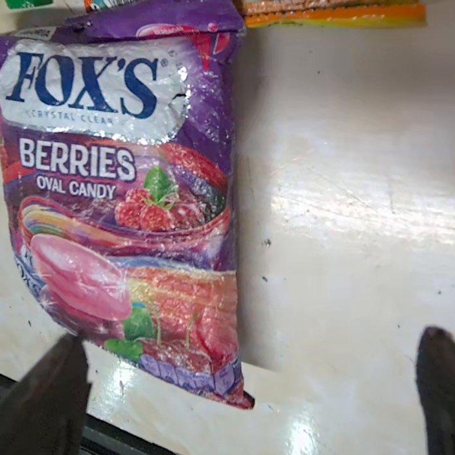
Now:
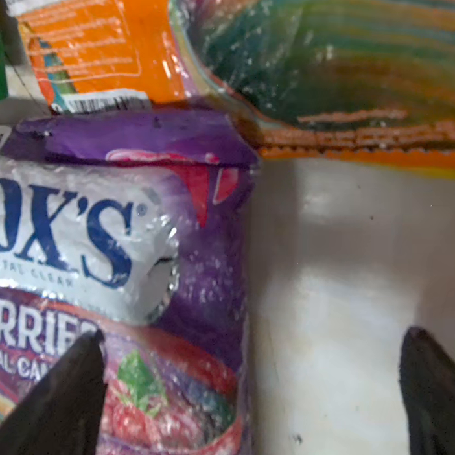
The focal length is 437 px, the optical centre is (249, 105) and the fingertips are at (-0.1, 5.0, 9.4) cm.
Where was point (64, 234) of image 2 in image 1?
[108, 85]
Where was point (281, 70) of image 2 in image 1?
out of view
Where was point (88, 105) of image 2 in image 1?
out of view
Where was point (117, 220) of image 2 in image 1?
[147, 71]
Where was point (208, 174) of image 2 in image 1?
[209, 37]
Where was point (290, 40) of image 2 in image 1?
out of view
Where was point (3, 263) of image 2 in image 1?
[59, 114]
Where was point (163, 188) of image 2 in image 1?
[179, 47]
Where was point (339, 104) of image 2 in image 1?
out of view
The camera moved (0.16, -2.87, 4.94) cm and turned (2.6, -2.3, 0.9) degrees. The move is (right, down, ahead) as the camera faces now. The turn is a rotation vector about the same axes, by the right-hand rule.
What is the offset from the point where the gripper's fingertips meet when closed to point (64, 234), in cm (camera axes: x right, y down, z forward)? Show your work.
Match in image 1: (108, 85)
Lens distortion: small
Corrected for the turn = (108, 85) rotated by (-2.6, 2.3, -0.9) degrees = (127, 107)
Disparity in y = 107 − 234 = -127 px
Pixels from centre = 107 − 105 = 2 px
Depth = (focal length × move down − pixels from centre × move ahead) / disparity = (437 × (-2.87) − 2 × 4.94) / (-127) = (-1254.19 − 9.88) / (-127) = -1264.07 / (-127) = 10.0 cm
Right of the camera = (x − centre x) × depth / focal length = (64 − 249) × 10.0 / 437 = -4.2 cm
Down from the camera = (y − centre y) × depth / focal length = (234 − 105) × 10.0 / 437 = 3.0 cm
From the fingertips = (right, down, depth) − fingertips = (-4.2, 3.0, 10.0) − (-0.1, 5.0, 9.4) = (-4.1, -2.0, 0.6) cm
Between the fingers? no
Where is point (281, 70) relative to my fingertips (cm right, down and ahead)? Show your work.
Match in image 1: out of view, so can't triangulate
Depth ≈ 7.9 cm
Right of the camera = (x − centre x) × depth / focal length = (281 − 249) × 7.9 / 437 = 0.6 cm
Down from the camera = (y − centre y) × depth / focal length = (70 − 105) × 7.9 / 437 = -0.6 cm
From the fingertips = (right, down, depth) − fingertips = (0.6, -0.6, 7.9) − (-0.1, 5.0, 9.4) = (0.7, -5.6, -1.5) cm
Between the fingers? no
